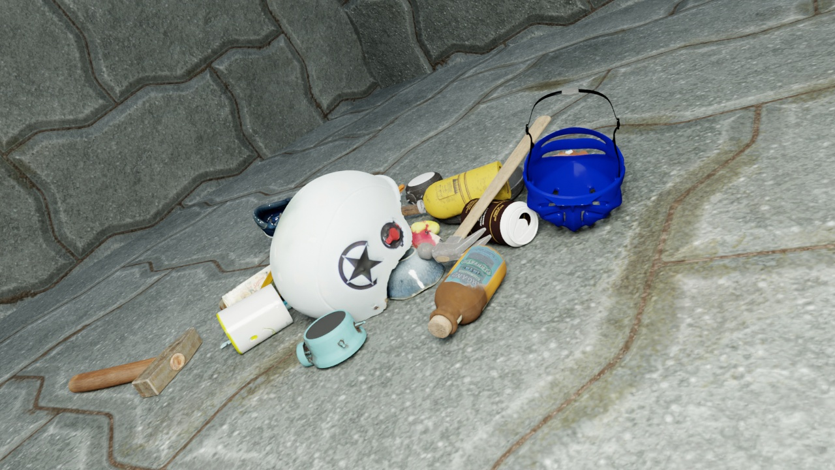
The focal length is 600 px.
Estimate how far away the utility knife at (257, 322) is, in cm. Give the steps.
Edges: (228, 340), (287, 307)
True size parallel to the image plane ≈ 12.5 cm
Size in pixels = √((287 - 228)² + (340 - 307)²) = 68 px
Distance from the camera = focal length × true size / size in pixels = 600 × 12.5 / 68 = 110.3 cm
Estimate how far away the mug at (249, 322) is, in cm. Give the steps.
Edges: (226, 335), (284, 301)
True size parallel to the image plane ≈ 11.7 cm
Size in pixels = √((284 - 226)² + (335 - 301)²) = 67 px
Distance from the camera = focal length × true size / size in pixels = 600 × 11.7 / 67 = 104.8 cm
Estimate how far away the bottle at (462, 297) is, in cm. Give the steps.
Edges: (493, 249), (435, 336)
True size parallel to the image plane ≈ 14.3 cm
Size in pixels = √((493 - 435)² + (336 - 249)²) = 105 px
Distance from the camera = focal length × true size / size in pixels = 600 × 14.3 / 105 = 81.7 cm
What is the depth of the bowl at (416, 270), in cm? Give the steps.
Edges: (420, 257), (390, 299)
True size parallel to the image plane ≈ 8.4 cm
Size in pixels = √((420 - 390)² + (299 - 257)²) = 52 px
Distance from the camera = focal length × true size / size in pixels = 600 × 8.4 / 52 = 96.9 cm
